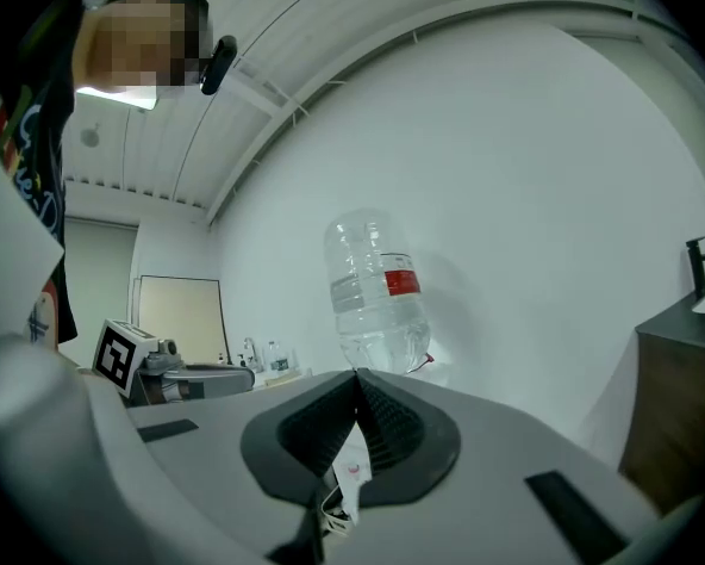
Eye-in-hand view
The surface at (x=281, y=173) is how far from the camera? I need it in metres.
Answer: 1.27
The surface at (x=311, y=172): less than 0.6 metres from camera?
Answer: no
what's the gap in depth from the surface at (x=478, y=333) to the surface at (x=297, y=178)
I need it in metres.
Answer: 0.63
